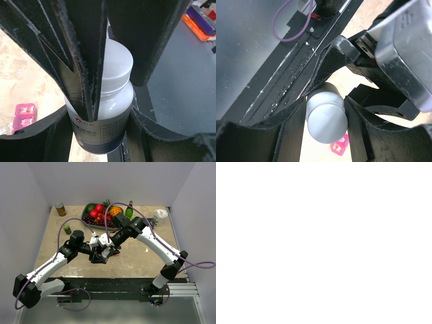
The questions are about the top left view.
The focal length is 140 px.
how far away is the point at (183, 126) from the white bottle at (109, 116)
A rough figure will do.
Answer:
Around 0.41 m.
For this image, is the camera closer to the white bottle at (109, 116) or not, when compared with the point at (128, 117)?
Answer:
Yes.
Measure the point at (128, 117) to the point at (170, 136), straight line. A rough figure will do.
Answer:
Around 0.05 m.
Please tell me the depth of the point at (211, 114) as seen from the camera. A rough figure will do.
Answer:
Around 0.46 m.
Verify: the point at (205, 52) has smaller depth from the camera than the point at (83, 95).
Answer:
No.
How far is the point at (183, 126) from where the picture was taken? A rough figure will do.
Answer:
Around 0.41 m.
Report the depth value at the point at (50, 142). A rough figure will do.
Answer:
Around 0.08 m.
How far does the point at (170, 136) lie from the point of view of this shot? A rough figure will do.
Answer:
Around 0.06 m.
